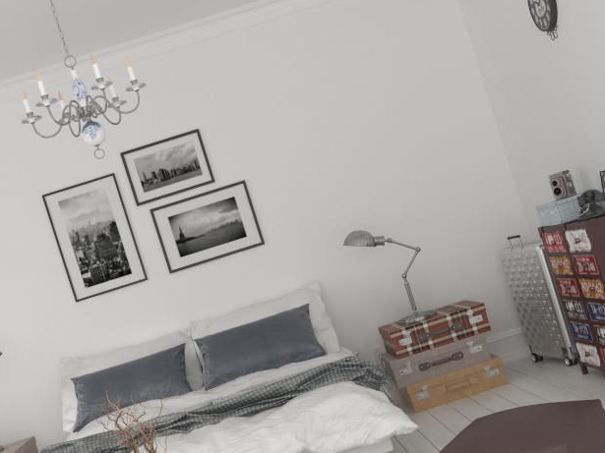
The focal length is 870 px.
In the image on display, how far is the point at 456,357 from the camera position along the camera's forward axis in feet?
18.6

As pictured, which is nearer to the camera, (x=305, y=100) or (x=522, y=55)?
(x=522, y=55)

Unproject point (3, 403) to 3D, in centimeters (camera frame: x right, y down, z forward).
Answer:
(-217, 128, 618)

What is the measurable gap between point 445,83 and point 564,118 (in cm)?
139

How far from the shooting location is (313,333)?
5.73m

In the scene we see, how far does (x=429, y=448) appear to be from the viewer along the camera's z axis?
469 centimetres

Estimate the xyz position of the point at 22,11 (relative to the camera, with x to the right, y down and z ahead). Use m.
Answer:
(-1.61, -1.24, 5.04)

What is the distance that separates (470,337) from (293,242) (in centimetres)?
147

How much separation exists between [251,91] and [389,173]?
1.16 meters

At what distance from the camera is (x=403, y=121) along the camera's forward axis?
254 inches

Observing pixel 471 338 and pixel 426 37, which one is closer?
pixel 471 338

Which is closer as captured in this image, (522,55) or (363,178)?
(522,55)

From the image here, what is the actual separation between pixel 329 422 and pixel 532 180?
9.18ft

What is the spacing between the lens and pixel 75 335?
6.23 meters

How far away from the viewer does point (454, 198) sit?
6.44m

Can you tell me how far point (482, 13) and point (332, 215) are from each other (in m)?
1.72

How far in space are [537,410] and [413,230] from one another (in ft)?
10.8

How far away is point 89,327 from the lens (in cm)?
624

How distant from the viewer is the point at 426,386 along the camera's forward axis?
18.5ft

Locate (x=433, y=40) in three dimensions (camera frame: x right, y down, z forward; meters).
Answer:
(0.95, -1.35, 6.49)

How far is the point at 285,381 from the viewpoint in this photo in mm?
4416
